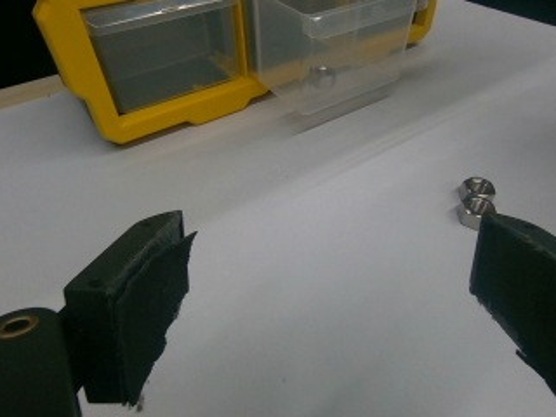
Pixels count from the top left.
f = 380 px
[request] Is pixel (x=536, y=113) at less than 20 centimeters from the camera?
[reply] no
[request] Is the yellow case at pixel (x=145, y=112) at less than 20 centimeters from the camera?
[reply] no
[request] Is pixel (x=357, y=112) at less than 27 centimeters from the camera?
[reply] no
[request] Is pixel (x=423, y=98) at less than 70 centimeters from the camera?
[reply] yes
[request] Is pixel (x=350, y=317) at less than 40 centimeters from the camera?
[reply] yes
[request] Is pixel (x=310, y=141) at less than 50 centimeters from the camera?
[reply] yes
